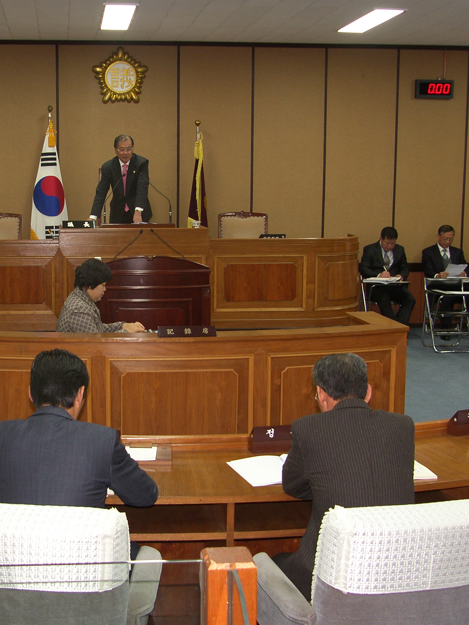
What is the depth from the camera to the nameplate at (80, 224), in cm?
876.1
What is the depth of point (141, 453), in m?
3.414
